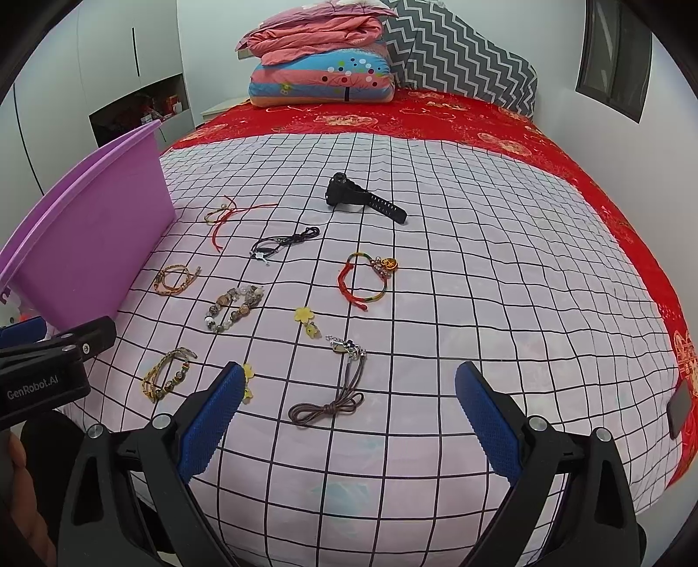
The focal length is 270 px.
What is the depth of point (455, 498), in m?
0.168
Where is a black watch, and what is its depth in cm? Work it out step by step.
Position in the image: (343, 189)
Opposite edges: (327, 187), (394, 204)
Span in the image = √((394 - 327)² + (204 - 187)²) = 69 px
Physical span ≈ 10.5 cm
Depth = focal length × physical span / span in the image = 270 × 10.5 / 69 = 41.1 cm
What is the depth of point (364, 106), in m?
0.916
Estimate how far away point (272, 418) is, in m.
0.214
